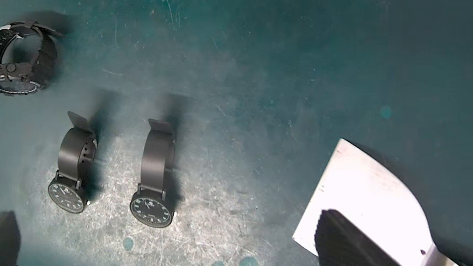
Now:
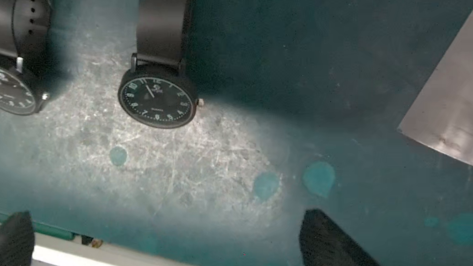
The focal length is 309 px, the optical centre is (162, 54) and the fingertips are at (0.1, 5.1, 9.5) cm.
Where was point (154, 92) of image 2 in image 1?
[149, 206]
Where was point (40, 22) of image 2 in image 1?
[88, 156]
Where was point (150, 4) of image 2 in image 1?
[148, 157]
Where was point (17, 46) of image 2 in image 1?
[78, 175]
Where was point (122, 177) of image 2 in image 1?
[129, 259]
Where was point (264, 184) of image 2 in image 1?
out of view
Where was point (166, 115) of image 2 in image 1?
[156, 219]
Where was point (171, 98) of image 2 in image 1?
[159, 210]
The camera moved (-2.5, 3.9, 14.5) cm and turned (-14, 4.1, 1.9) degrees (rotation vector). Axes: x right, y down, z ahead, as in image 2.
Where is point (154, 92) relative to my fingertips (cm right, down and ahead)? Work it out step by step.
In image 1: (149, 206)
Lens distortion: small, but non-square pixels can throw off triangulation
Depth ≈ 15.3 cm
Right of the camera = (x - centre x) * depth / focal length = (154 - 162) * 15.3 / 309 = -0.4 cm
Down from the camera = (y - centre y) * depth / focal length = (92 - 54) * 15.3 / 309 = 1.9 cm
Offset = (right, down, depth) - fingertips = (-0.4, 1.9, 15.3) - (0.1, 5.1, 9.5) = (-0.5, -3.2, 5.8) cm
Between the fingers? no
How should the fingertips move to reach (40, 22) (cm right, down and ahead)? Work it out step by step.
In image 1: (88, 156)
Lens distortion: small, but non-square pixels can throw off triangulation
Depth ≈ 17.1 cm
Right of the camera = (x - centre x) * depth / focal length = (40 - 162) * 17.1 / 309 = -6.8 cm
Down from the camera = (y - centre y) * depth / focal length = (22 - 54) * 17.1 / 309 = -1.8 cm
Offset = (right, down, depth) - fingertips = (-6.8, -1.8, 17.1) - (0.1, 5.1, 9.5) = (-6.9, -6.9, 7.6) cm
Between the fingers? no
